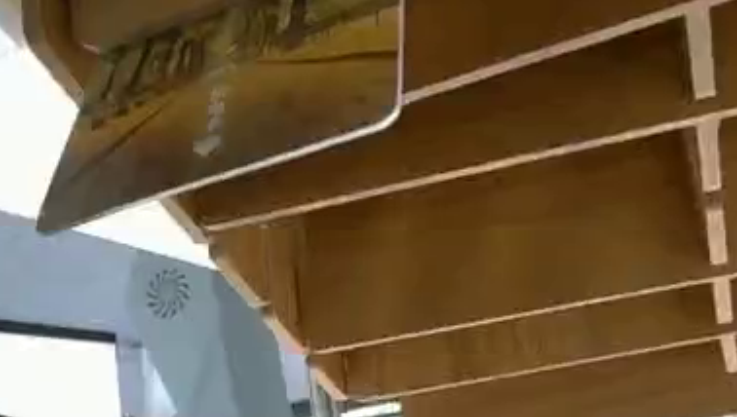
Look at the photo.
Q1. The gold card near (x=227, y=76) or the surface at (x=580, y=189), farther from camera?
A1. the surface at (x=580, y=189)

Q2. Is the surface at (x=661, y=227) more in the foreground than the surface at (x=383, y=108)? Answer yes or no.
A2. no

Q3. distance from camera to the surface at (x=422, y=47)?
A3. approx. 151 mm

